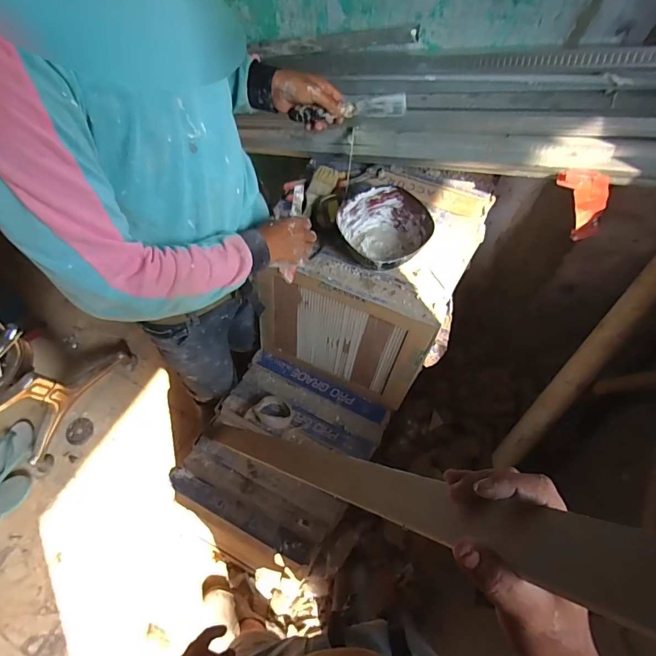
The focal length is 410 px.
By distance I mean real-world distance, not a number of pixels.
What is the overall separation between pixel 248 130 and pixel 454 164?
0.511 meters

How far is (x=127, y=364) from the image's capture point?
160.2 centimetres

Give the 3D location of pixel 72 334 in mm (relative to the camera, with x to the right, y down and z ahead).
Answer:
(-1081, 27, 1727)

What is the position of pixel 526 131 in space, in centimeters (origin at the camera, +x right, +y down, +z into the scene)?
(35.1, -34.7, 72.4)

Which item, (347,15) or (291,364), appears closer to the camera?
(347,15)

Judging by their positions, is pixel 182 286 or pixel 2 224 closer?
pixel 2 224

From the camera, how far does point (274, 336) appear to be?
3.504 feet

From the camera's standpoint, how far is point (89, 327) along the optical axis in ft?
5.698

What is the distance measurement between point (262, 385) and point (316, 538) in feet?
1.349

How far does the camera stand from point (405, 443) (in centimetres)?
140.7

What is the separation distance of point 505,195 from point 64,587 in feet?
5.835

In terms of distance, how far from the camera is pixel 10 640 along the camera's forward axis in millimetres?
1258

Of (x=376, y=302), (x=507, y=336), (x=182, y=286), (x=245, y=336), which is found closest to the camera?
(x=182, y=286)

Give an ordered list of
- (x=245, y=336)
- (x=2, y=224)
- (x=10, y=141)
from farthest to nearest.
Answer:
(x=245, y=336), (x=2, y=224), (x=10, y=141)

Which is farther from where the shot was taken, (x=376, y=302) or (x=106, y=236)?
(x=376, y=302)

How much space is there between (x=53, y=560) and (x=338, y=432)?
3.591ft

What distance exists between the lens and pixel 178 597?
1292 millimetres

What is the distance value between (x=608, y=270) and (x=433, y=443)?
2.494 ft

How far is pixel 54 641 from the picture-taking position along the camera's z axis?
49.12 inches

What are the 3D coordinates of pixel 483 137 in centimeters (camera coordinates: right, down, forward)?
(29.0, -35.6, 76.2)

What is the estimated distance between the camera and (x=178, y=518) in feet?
4.607

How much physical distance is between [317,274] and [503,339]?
0.915m

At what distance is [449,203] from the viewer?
88.0 cm
